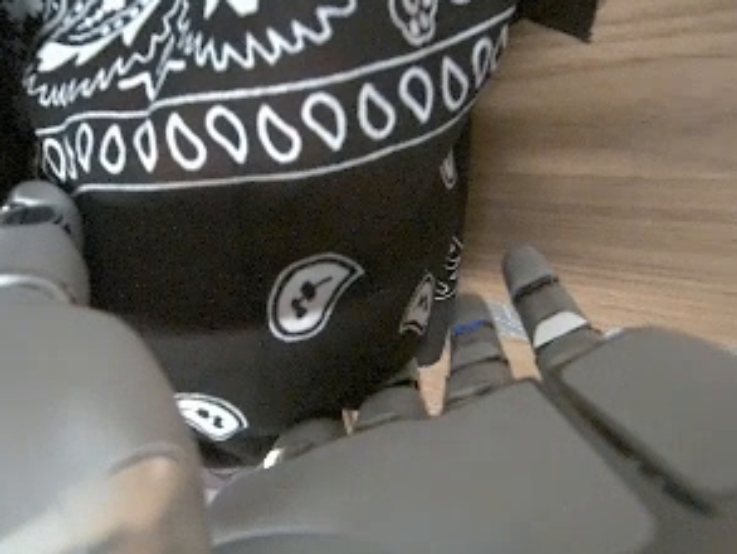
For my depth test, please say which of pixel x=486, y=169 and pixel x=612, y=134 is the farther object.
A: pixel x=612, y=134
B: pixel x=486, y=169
B

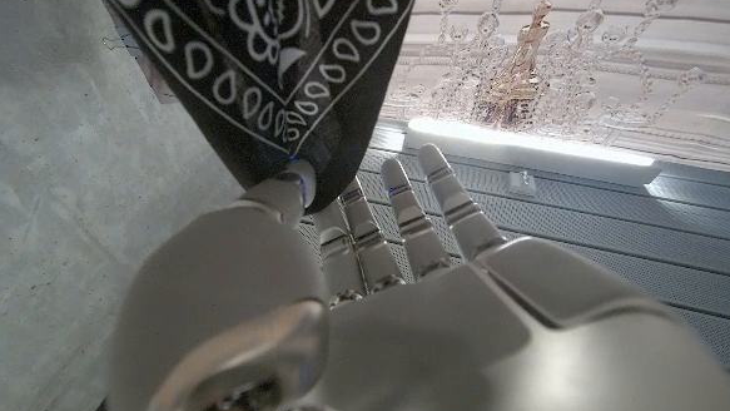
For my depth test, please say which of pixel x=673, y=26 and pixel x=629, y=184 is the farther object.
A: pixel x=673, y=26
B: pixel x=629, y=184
B

